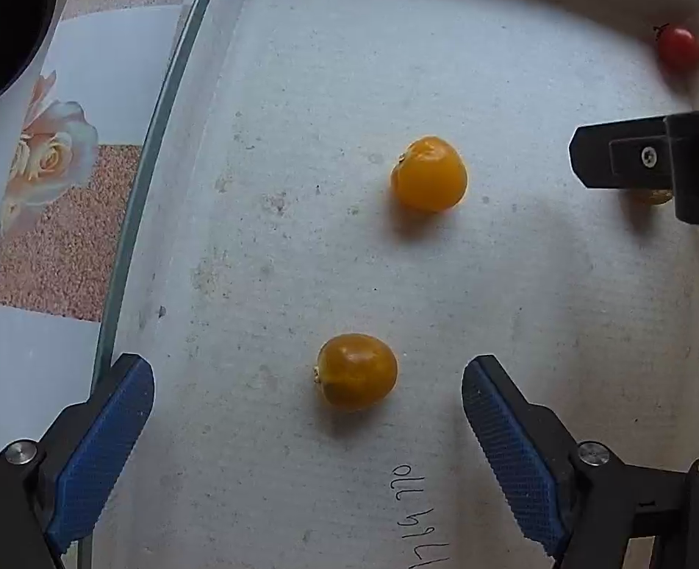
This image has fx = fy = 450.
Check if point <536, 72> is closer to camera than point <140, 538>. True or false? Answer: False
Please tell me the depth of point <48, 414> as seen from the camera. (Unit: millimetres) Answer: About 132mm
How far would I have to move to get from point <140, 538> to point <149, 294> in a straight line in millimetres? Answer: About 86mm
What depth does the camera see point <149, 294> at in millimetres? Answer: About 126mm
